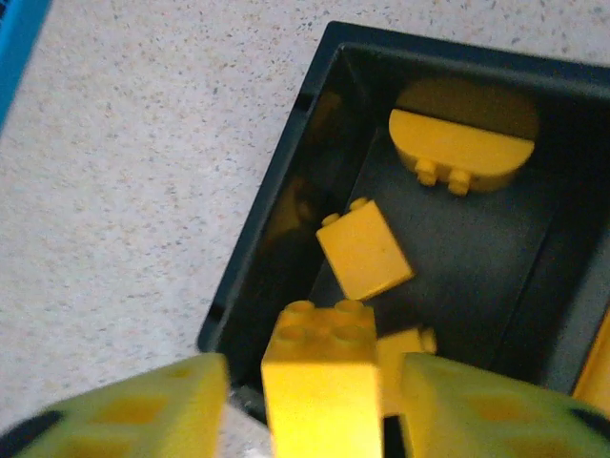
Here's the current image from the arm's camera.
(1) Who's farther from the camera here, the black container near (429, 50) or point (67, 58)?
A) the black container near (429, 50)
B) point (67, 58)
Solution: B
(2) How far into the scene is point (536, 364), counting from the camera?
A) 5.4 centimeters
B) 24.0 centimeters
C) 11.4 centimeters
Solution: C
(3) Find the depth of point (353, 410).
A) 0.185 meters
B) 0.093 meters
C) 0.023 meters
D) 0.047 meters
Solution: B
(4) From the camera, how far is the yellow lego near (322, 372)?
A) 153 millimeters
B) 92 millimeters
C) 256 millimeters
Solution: B
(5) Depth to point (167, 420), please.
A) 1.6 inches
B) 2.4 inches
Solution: B
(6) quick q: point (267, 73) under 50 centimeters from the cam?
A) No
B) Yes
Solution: B
